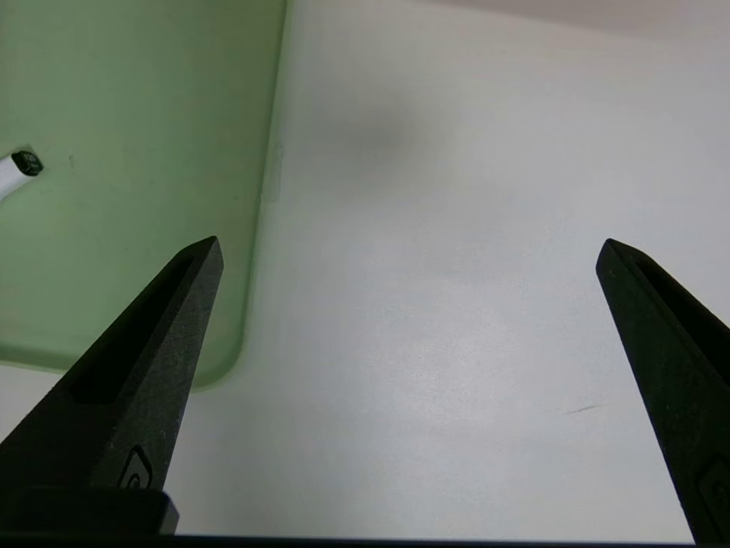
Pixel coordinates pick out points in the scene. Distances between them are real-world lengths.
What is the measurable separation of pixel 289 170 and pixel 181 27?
0.092 metres

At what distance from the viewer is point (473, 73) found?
26.5cm

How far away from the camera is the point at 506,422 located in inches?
11.39

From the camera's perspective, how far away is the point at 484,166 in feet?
0.890

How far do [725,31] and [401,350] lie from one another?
24.7cm

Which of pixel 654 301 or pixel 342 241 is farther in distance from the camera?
pixel 342 241

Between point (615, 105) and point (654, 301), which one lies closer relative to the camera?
point (654, 301)

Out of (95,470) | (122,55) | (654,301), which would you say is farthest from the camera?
(122,55)

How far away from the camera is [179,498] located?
0.961ft

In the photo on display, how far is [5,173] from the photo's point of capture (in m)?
0.252

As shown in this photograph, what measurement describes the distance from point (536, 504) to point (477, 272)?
147 millimetres

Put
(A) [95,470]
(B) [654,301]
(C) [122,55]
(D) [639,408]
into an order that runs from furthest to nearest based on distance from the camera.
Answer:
(D) [639,408]
(C) [122,55]
(B) [654,301]
(A) [95,470]

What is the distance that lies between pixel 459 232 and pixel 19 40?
10.04 inches

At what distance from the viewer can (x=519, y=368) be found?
0.936 ft

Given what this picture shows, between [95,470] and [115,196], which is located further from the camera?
[115,196]

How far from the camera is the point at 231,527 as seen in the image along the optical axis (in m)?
0.295

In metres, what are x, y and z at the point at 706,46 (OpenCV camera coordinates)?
(0.185, -0.123, 0.265)

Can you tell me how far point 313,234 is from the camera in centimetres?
27.4

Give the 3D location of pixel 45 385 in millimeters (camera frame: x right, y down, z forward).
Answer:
(-185, 64, 282)

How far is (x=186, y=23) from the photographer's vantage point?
0.847ft

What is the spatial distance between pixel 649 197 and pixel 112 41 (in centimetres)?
30.3

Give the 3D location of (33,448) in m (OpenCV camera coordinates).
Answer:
(-0.044, 0.023, 0.064)

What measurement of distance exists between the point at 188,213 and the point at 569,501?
0.280 metres
